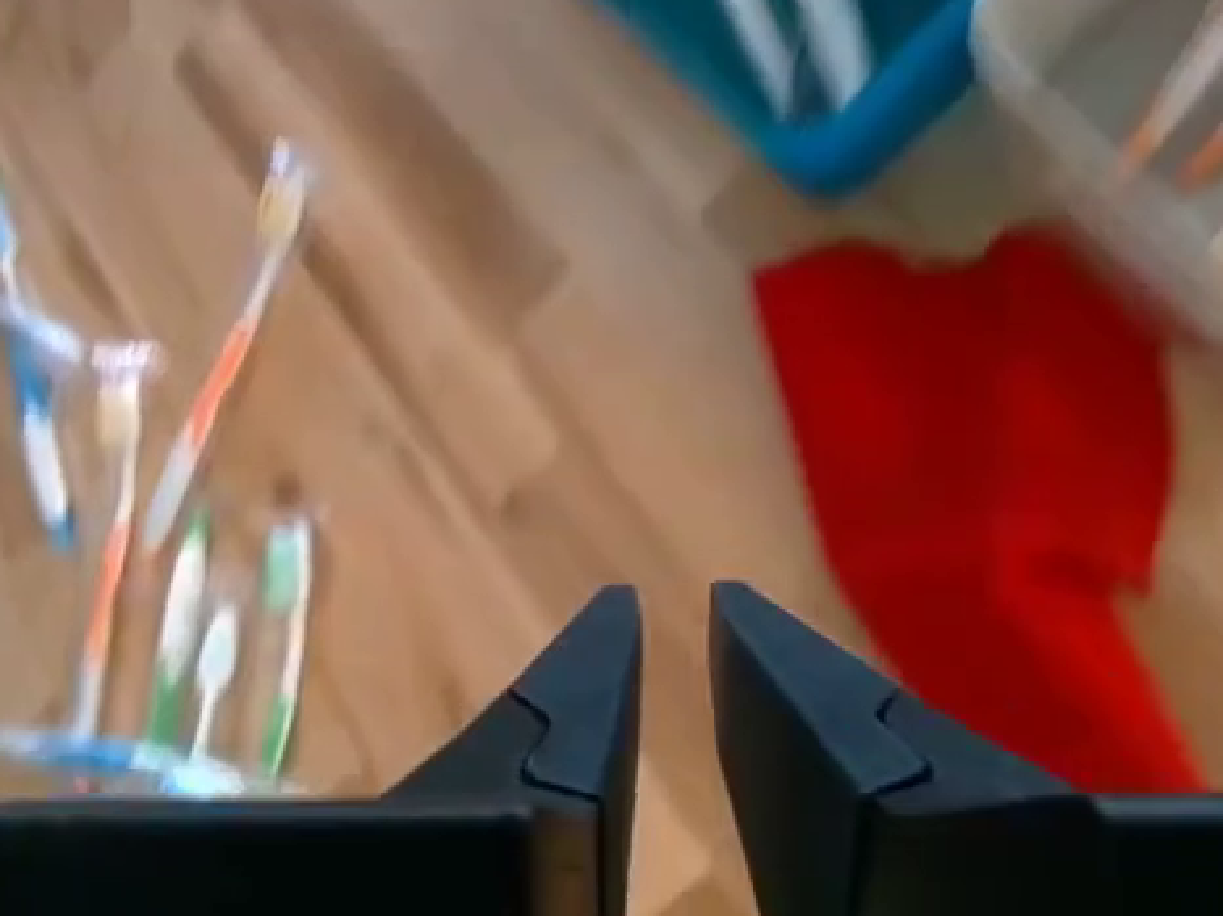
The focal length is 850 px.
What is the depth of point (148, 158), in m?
0.396
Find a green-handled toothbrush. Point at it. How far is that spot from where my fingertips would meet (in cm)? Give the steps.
Where the fingertips would meet: pixel (686, 612), depth ≈ 10.9 cm
Green-handled toothbrush: pixel (287, 570), depth ≈ 33.7 cm
Forward = object depth - fingertip depth = 33.7 - 10.9 = 22.8 cm
Right of the fingertips ≈ -13.7 cm
Down from the fingertips ≈ 2.3 cm
Total distance = √(forward² + right² + down²) = √(22.8² + (-13.7)² + 2.3²) = 26.7 cm
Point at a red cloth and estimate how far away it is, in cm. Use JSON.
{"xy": [969, 374], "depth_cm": 23.7}
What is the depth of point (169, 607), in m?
0.360
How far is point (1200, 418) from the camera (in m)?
0.232
